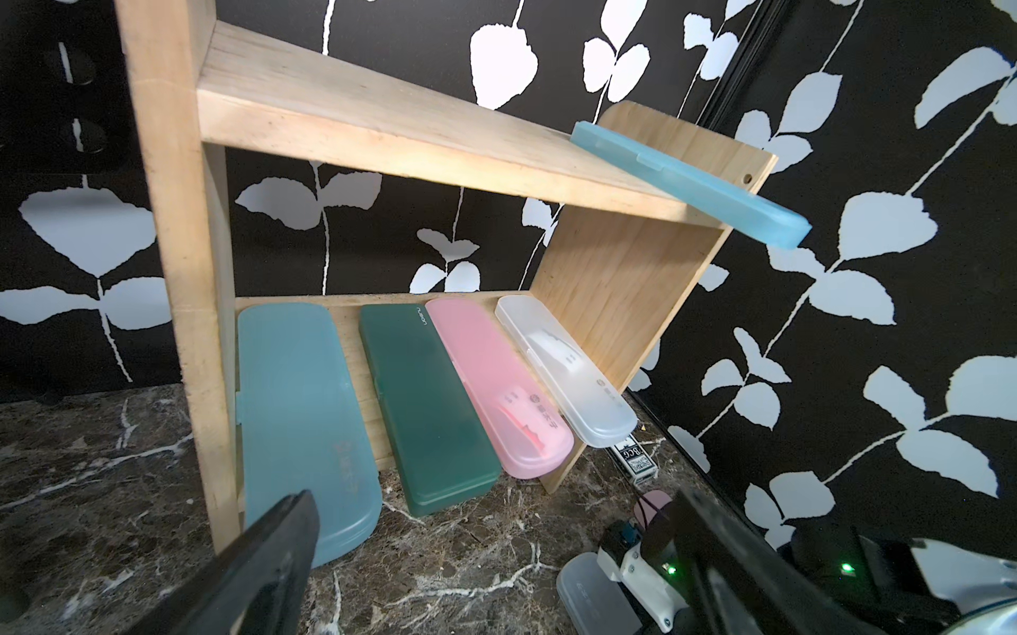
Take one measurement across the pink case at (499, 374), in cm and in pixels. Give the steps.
Real span ≈ 20.9 cm
Edge pixels: (461, 298), (548, 472)
Apparent span = √((548 − 461)² + (472 − 298)²) = 195 px
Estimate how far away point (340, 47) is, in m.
0.392
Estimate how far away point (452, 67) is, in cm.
45.6
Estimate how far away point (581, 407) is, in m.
0.359
